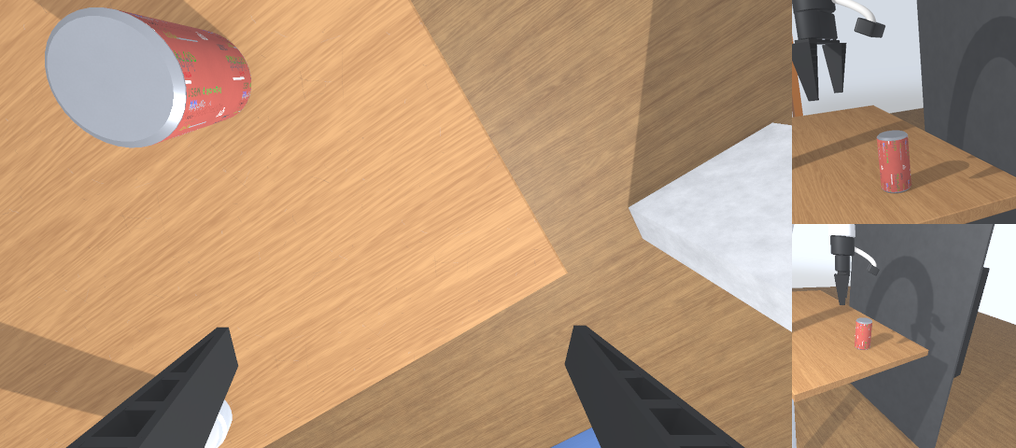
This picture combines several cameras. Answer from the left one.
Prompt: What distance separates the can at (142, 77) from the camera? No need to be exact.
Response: About 7 in.

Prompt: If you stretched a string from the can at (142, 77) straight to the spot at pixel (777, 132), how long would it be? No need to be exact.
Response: Close to 67 in.

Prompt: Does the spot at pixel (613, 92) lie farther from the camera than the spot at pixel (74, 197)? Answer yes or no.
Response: yes

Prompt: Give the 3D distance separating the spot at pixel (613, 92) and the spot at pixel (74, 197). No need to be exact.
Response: Just about 53 in.

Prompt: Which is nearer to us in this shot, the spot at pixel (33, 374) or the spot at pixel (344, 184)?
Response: The spot at pixel (344, 184), by the look of it.

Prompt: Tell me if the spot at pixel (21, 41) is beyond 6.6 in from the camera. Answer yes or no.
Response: yes

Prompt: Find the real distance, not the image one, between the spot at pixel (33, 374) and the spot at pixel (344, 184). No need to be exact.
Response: 15 in or so.

